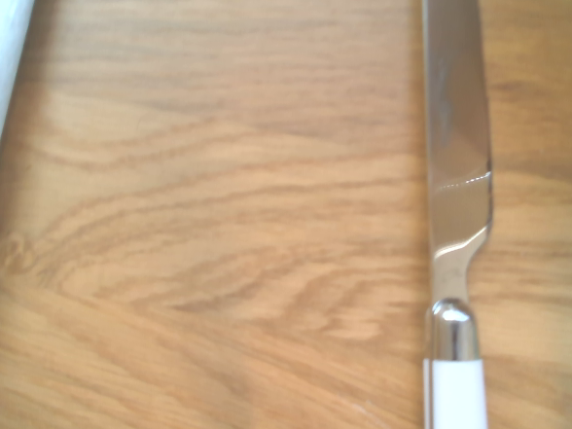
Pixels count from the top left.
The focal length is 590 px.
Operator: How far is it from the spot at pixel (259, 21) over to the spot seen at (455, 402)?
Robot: ~10.7 cm
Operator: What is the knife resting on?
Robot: A wooden surface
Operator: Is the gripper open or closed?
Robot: Can't tell from this view
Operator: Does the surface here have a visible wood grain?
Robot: Yes, it does
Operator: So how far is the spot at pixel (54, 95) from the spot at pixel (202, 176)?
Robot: ~4.2 cm
